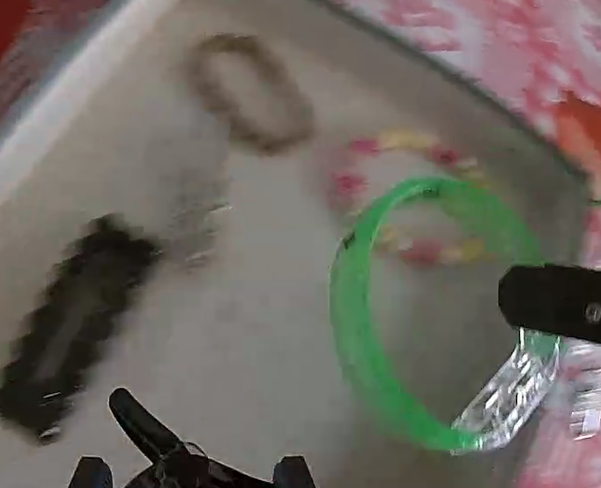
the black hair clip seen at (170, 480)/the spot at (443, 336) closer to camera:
the black hair clip seen at (170, 480)
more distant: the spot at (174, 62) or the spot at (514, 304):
the spot at (174, 62)
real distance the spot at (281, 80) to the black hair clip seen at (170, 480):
17.6 cm
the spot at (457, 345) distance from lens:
20.9 cm
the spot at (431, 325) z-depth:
20.8 cm
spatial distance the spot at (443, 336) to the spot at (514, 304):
5.3 cm
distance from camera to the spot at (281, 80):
23.3 cm
